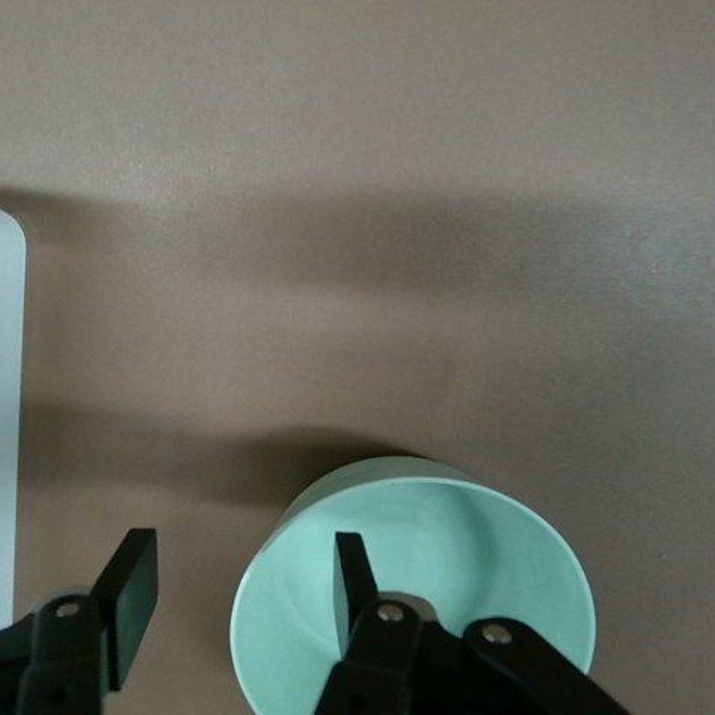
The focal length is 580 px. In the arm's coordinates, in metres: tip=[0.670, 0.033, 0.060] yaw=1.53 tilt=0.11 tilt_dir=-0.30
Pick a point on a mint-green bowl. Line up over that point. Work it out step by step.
Mint-green bowl: pixel (452, 542)
Spot straight below the gripper: (258, 489)
Error right in the picture ≈ 0.076 m
Error up in the picture ≈ -0.022 m
Picture right, in the arm's axes = (cos(yaw), sin(yaw)) = (cos(1.53), sin(1.53)) = (0.041, 0.999)
Picture up, in the arm's axes = (-sin(yaw), cos(yaw)) = (-0.999, 0.041)
Move = error right * picture right + error up * picture up = 0.076 * (0.041, 0.999) + (-0.022) * (-0.999, 0.041) = (0.025, 0.075) m
Target = tip + move = (0.670, 0.033) + (0.025, 0.075) = (0.695, 0.108) m
Distance to move = sqrt(0.025^2 + 0.075^2) = 0.079 m
Already lined up (within 0.02 m)? 0.079 >= 0.02, so no
